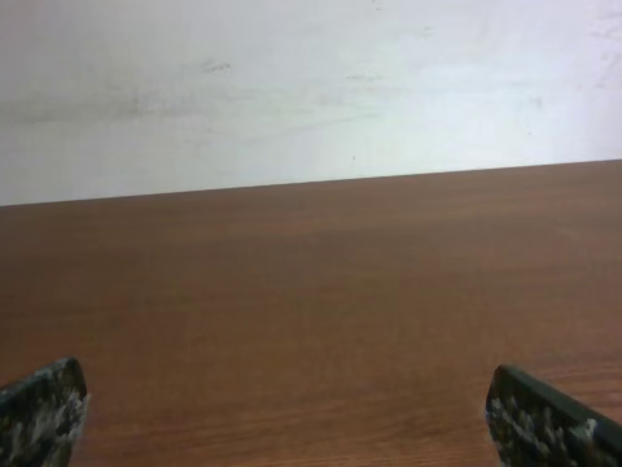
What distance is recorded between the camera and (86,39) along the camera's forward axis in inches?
20.02

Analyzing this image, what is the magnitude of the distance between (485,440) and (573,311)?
0.547ft

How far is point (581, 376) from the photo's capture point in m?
0.31

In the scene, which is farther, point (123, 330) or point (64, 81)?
point (64, 81)

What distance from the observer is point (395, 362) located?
1.059ft

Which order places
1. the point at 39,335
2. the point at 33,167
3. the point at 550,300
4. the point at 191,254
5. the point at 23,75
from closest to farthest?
the point at 39,335 → the point at 550,300 → the point at 191,254 → the point at 23,75 → the point at 33,167

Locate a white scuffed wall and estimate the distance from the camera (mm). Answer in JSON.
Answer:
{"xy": [267, 90], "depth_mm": 563}

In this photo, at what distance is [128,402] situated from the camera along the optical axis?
11.58 inches

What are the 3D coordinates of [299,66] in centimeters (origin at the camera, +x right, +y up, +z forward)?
(-1.5, 21.9, 55.3)

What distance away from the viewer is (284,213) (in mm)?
543

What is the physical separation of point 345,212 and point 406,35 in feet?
0.80

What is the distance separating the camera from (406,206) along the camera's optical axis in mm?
551

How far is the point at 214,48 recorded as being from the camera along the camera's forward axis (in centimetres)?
53.1

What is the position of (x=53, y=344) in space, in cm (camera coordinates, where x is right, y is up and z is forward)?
(-21.9, -9.4, 34.6)

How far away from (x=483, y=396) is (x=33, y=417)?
29.0 centimetres

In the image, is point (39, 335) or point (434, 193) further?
point (434, 193)

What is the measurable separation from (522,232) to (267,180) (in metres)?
0.34

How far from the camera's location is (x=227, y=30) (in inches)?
20.57
